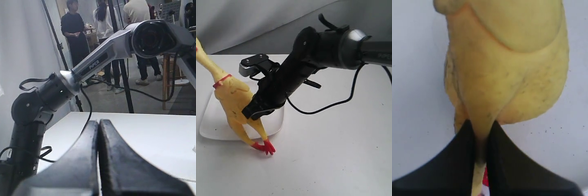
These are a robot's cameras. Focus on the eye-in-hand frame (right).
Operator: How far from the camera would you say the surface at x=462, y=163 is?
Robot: 7.1 cm.
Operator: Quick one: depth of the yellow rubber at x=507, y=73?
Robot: 9.4 cm.
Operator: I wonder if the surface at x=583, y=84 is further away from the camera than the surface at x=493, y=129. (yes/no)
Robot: Yes.
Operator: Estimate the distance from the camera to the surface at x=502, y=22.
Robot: 8.3 cm.
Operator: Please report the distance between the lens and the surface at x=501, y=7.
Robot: 8.0 cm.
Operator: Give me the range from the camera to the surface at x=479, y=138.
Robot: 9.8 cm.
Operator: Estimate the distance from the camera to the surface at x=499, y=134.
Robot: 9.8 cm.
